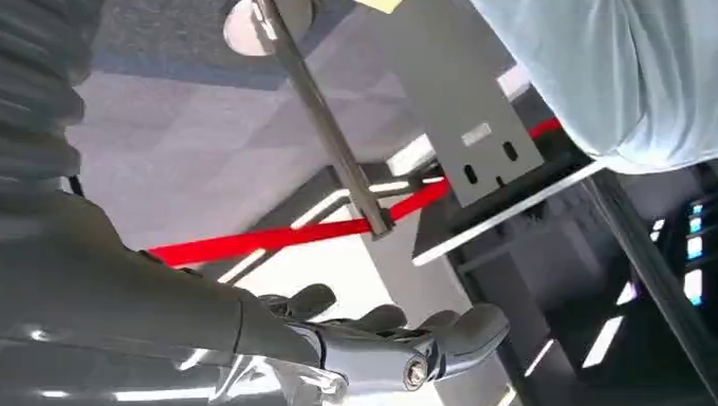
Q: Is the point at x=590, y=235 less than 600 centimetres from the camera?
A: Yes.
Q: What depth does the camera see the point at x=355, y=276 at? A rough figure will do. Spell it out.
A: Two hundred ninety-seven centimetres.
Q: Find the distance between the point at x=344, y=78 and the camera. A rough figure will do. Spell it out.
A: Two hundred twenty centimetres.
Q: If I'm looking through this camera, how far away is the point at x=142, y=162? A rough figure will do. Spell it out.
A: Two hundred ten centimetres.
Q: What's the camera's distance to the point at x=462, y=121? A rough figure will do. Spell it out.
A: One hundred four centimetres.
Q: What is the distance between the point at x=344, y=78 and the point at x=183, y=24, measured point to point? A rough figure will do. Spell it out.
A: Eighty-seven centimetres.
